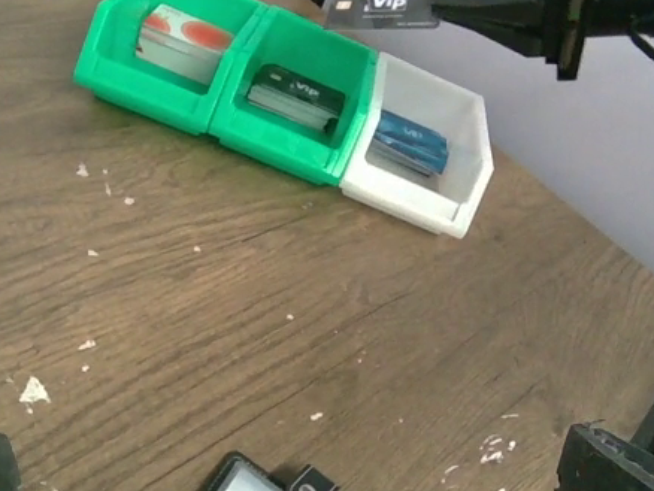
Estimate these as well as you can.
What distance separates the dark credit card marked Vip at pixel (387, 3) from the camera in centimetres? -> 43.3 centimetres
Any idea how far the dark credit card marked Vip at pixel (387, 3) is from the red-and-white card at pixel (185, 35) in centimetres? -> 22.9 centimetres
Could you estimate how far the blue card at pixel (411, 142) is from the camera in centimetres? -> 61.4 centimetres
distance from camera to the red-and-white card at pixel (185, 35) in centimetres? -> 56.8 centimetres
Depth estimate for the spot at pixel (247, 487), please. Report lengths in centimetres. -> 29.6 centimetres
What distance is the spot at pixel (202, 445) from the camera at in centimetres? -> 32.6 centimetres
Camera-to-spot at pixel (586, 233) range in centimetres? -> 67.6 centimetres
